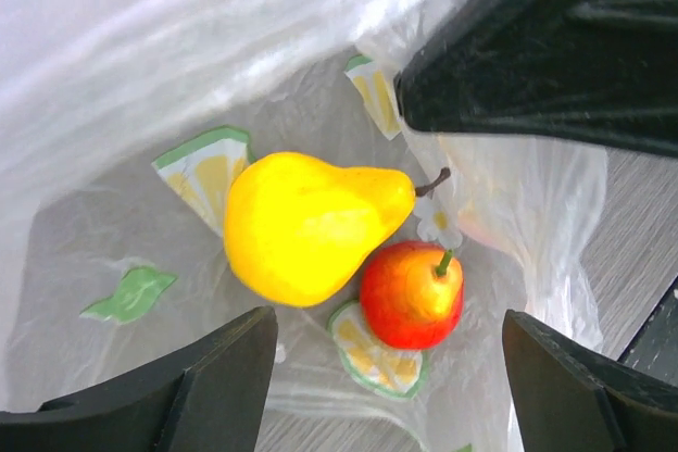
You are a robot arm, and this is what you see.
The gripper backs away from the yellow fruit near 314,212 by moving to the right.
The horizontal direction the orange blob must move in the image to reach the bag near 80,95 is left.
